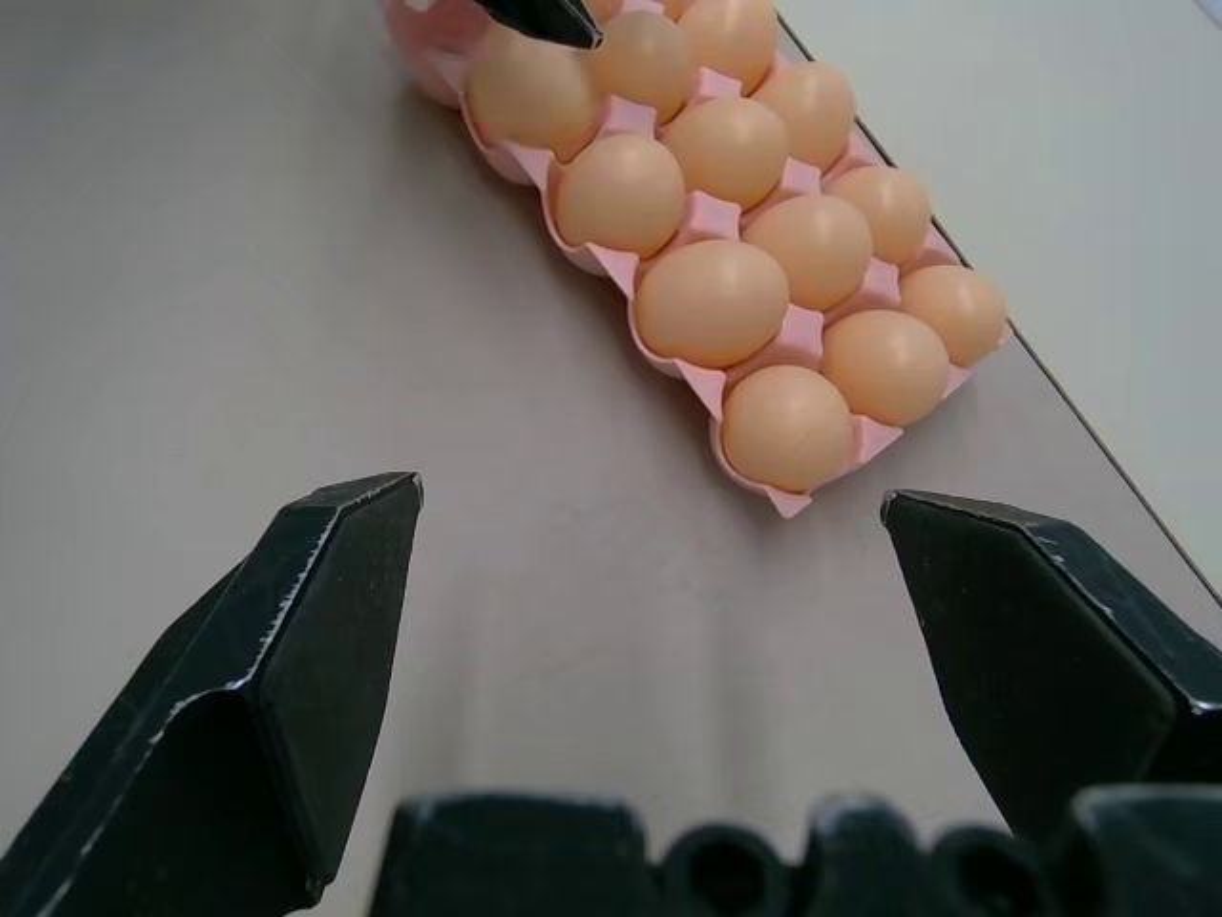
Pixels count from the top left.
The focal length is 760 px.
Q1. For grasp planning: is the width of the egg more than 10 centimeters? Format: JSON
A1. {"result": false}

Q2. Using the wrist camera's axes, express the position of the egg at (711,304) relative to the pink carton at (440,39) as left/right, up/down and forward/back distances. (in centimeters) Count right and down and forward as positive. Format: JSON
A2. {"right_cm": 8.6, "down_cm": 9.4, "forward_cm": -2.5}

